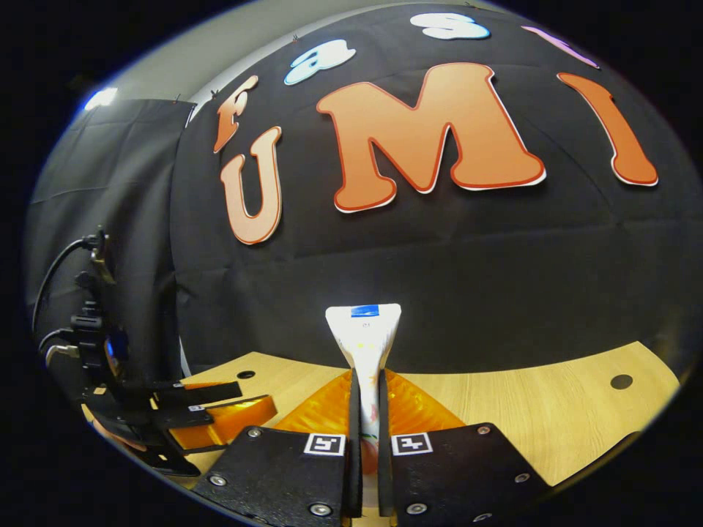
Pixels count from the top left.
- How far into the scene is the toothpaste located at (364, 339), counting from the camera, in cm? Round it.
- 14 cm.
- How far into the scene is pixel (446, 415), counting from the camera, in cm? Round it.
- 8 cm.
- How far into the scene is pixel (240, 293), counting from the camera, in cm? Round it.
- 66 cm.
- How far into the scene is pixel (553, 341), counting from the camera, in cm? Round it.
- 28 cm.
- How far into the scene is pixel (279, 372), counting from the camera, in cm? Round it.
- 56 cm.
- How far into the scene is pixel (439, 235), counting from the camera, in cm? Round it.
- 34 cm.
